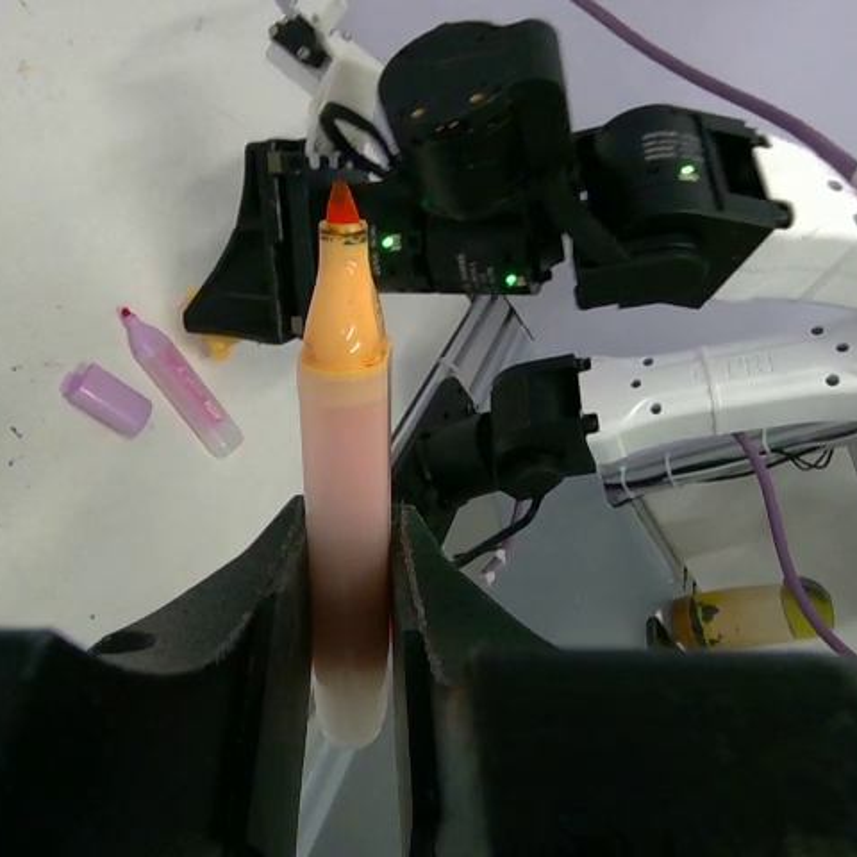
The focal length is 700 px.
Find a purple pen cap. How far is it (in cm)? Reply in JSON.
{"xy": [91, 388], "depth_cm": 36.2}
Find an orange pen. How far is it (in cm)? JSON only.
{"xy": [345, 357], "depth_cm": 10.3}
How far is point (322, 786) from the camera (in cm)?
7.4
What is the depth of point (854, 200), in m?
0.306
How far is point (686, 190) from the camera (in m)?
0.283
